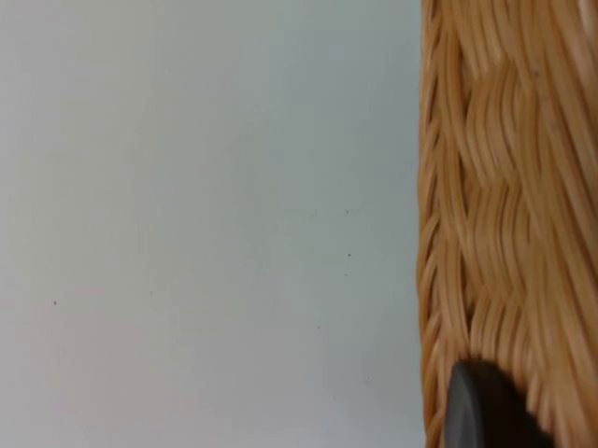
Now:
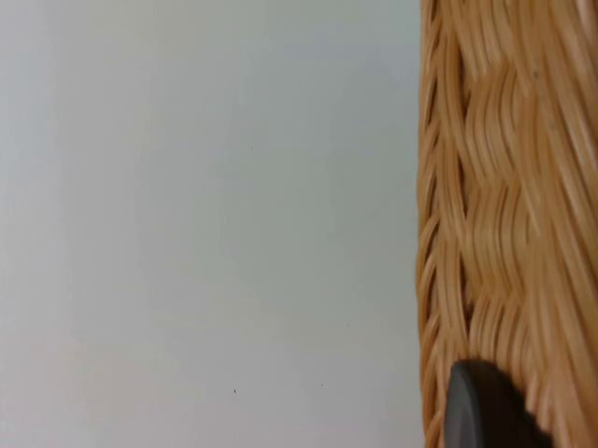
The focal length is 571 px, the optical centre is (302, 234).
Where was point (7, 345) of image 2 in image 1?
out of view
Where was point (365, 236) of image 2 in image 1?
[194, 143]
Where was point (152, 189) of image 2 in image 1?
out of view
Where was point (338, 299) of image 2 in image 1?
[167, 207]
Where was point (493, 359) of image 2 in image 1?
on the gripper
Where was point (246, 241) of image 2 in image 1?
[60, 149]
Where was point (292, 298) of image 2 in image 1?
[117, 207]
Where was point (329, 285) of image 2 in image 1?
[157, 193]
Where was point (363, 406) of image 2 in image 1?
[197, 310]
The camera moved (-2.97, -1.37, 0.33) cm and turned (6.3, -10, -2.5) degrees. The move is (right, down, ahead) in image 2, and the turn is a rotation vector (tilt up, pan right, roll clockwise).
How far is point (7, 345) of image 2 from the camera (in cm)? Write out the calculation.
Match in image 1: out of view, so can't triangulate
Estimated depth ≈ 20.9 cm
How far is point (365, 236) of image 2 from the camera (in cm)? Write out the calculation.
Match in image 1: (194, 143)
Lens distortion: small
Corrected for the turn = (194, 143) rotated by (-6.3, 10, 2.5) degrees = (298, 205)
Shift in x = 298 - 365 = -67 px
Pixels from centre = 298 - 302 = -4 px
Depth = (focal length · move right - pixels from centre · move ahead) / shift = (571 · (-2.97) - (-4) · 0.33) / (-67) = (-1695.87 - (-1.32)) / (-67) = -1694.55 / (-67) = 25.3 cm
